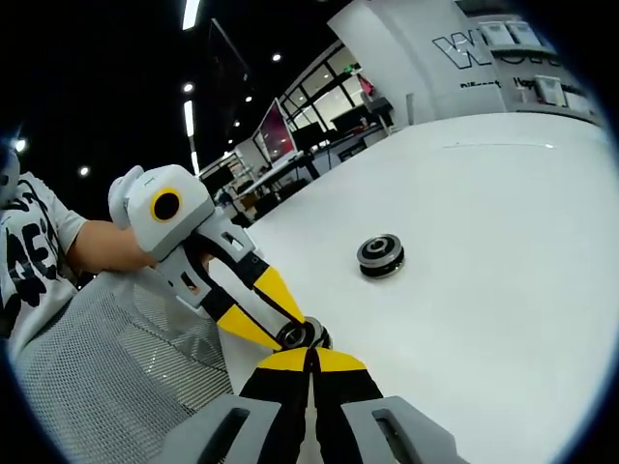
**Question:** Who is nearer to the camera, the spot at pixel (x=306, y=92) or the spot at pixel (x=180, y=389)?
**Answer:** the spot at pixel (x=180, y=389)

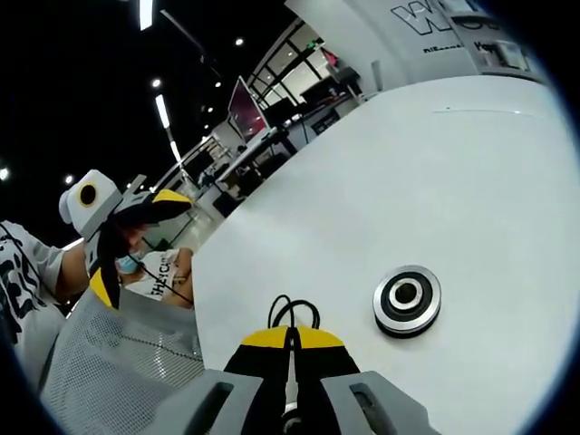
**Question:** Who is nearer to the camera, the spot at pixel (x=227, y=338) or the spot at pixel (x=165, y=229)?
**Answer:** the spot at pixel (x=227, y=338)

